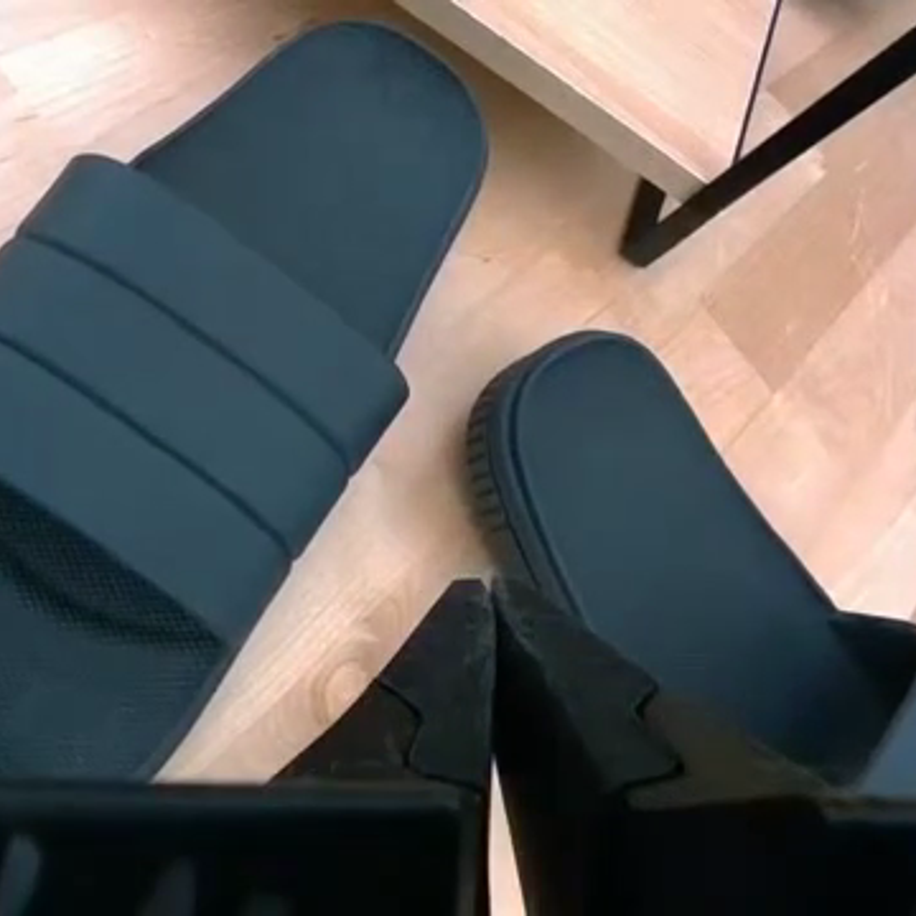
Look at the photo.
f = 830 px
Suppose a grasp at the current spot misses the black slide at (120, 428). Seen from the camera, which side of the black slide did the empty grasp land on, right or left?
right
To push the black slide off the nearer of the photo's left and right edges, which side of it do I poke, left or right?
right
